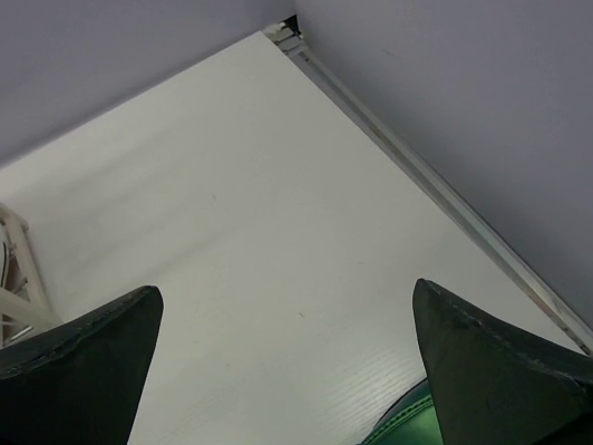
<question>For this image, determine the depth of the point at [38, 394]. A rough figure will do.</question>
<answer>~0.08 metres.</answer>
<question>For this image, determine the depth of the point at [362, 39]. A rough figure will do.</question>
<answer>~0.57 metres.</answer>
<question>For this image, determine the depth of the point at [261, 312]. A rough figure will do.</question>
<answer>~0.46 metres.</answer>
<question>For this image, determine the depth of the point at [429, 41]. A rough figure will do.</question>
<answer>~0.45 metres.</answer>
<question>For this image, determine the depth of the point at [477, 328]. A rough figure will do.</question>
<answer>~0.10 metres.</answer>
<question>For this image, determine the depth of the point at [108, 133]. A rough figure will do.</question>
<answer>~0.65 metres.</answer>
